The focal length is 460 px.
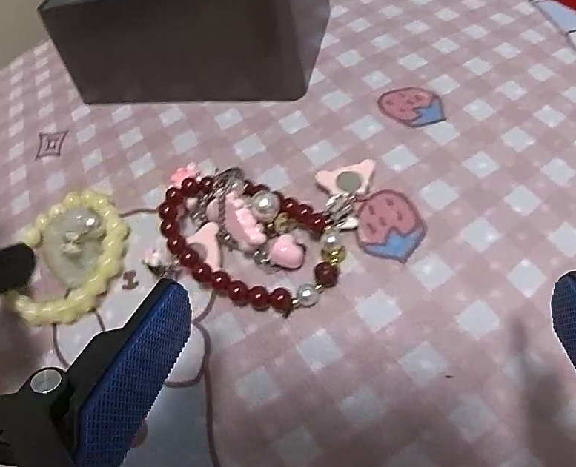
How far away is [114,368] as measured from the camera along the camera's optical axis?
0.083m

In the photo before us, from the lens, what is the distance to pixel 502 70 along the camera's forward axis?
20.7 cm

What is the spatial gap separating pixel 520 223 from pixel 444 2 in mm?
171

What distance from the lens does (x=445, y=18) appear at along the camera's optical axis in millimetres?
240

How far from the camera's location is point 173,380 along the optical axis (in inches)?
6.06

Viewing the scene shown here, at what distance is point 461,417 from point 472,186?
0.093m

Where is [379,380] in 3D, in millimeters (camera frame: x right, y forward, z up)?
(28, 141, -48)

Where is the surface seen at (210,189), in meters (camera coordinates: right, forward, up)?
(-0.032, 0.187, 0.017)

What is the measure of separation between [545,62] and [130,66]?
22.4cm

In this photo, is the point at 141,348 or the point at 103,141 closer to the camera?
the point at 141,348

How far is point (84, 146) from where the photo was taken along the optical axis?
0.233 meters

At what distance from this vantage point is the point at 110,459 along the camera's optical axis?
7.6 cm

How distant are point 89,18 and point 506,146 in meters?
0.211

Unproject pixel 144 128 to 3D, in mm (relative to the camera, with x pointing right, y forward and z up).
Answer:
(-77, 231, 53)

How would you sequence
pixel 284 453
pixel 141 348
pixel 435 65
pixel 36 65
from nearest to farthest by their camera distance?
pixel 141 348
pixel 284 453
pixel 435 65
pixel 36 65

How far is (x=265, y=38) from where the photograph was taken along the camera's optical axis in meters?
0.192

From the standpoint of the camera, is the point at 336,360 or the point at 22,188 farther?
the point at 22,188

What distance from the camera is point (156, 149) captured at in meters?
0.220

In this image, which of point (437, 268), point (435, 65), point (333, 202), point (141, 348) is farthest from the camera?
point (435, 65)

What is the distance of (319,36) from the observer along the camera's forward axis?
24.3cm

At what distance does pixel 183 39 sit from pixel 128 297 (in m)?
0.119

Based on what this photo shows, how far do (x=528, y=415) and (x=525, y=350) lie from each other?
2.3 centimetres

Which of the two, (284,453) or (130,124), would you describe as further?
(130,124)
